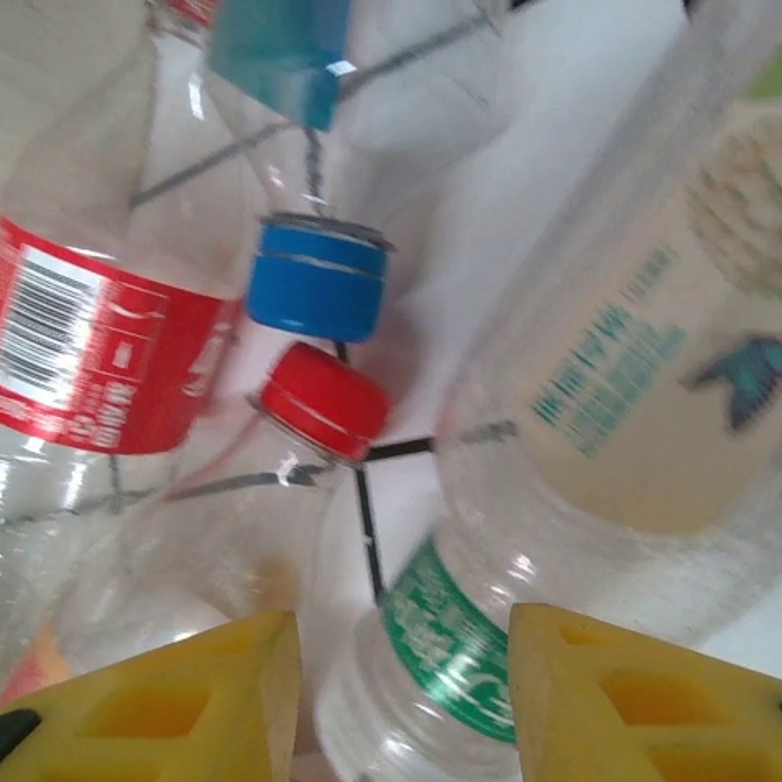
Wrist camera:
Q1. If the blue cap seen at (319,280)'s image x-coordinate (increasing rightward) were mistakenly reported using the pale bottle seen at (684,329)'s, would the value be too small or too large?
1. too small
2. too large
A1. 2. too large

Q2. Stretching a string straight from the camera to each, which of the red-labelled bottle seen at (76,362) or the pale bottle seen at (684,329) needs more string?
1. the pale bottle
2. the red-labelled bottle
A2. 2. the red-labelled bottle

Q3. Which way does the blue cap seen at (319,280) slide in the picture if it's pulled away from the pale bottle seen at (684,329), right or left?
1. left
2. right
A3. 1. left

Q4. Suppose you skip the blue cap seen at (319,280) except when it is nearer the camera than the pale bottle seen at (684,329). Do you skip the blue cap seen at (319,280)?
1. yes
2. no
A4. 1. yes

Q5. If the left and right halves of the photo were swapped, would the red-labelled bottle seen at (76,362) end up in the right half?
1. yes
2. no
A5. 1. yes

